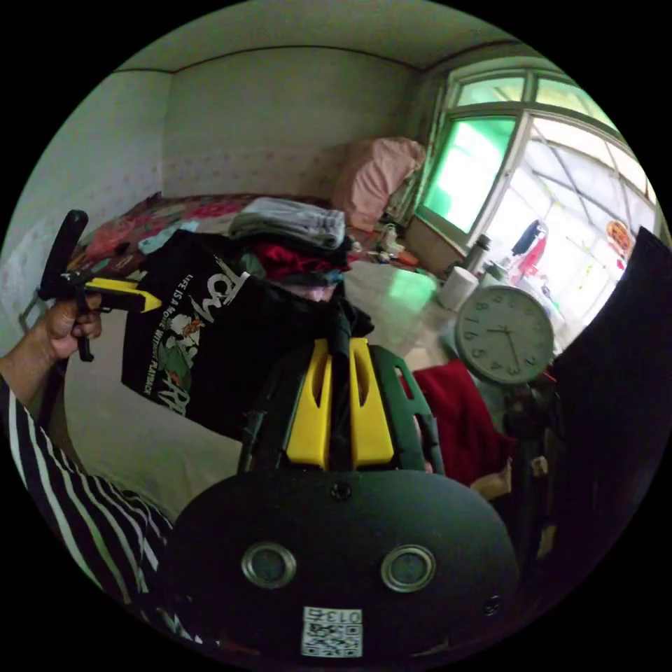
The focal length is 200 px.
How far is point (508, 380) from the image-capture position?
43.1 cm

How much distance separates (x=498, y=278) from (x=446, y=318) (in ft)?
0.97

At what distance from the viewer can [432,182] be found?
138.4cm

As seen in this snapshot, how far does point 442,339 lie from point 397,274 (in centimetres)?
35.6

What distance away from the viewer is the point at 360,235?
1.45 m

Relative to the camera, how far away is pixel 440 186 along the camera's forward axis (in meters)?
1.37

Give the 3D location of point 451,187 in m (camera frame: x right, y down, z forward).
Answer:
(1.010, -1.374, 1.245)

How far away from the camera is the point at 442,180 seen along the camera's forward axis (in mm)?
1320

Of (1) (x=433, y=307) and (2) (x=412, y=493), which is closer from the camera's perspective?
(2) (x=412, y=493)

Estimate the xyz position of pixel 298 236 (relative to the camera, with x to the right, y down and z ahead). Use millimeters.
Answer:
(-114, -302, 512)

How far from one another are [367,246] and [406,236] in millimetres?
544

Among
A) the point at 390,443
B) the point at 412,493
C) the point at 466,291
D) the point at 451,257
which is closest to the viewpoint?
the point at 412,493

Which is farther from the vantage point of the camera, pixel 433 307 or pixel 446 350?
pixel 433 307

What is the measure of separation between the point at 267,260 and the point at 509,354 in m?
0.79

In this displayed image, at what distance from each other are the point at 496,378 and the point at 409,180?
1843 mm

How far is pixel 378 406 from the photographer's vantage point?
0.248ft

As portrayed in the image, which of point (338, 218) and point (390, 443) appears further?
point (338, 218)

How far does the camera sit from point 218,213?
1.38 metres

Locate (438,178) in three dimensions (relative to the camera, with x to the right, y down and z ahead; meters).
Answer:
(0.966, -1.569, 1.352)

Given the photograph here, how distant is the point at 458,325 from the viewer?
1.890ft

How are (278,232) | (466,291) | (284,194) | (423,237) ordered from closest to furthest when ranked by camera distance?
(278,232)
(466,291)
(423,237)
(284,194)

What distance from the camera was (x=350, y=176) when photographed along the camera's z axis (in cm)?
140.2

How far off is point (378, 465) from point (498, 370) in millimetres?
618
